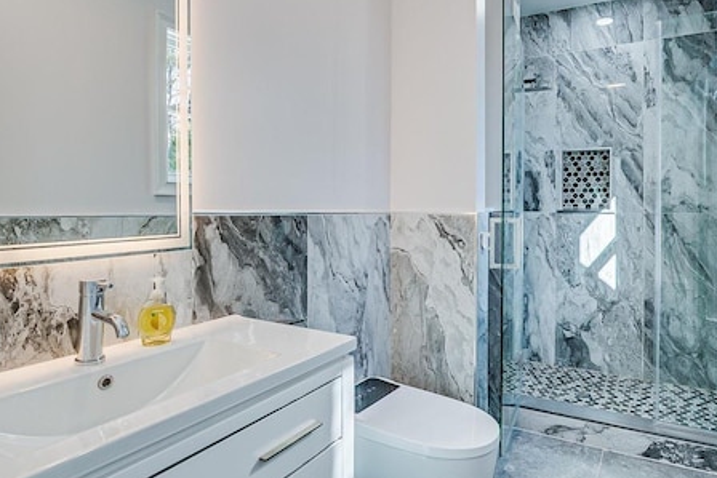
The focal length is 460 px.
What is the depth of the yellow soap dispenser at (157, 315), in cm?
108.7
